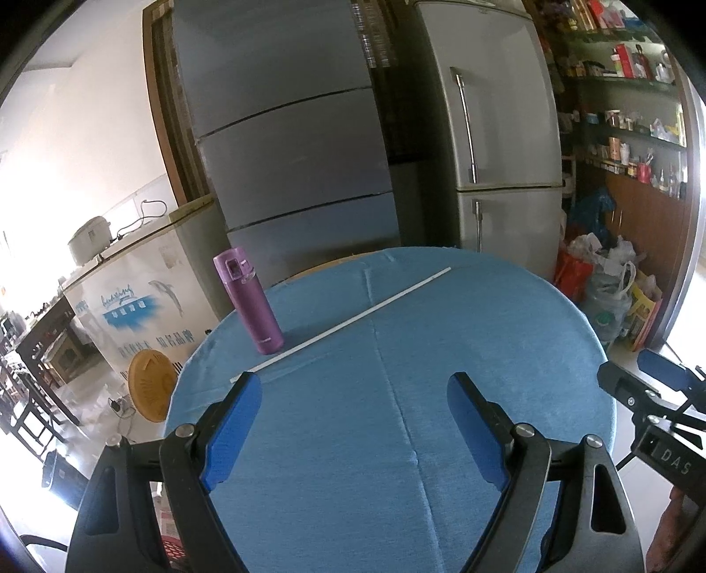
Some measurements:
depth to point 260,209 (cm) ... 79.1
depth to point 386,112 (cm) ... 117.8
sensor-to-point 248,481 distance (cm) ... 29.4
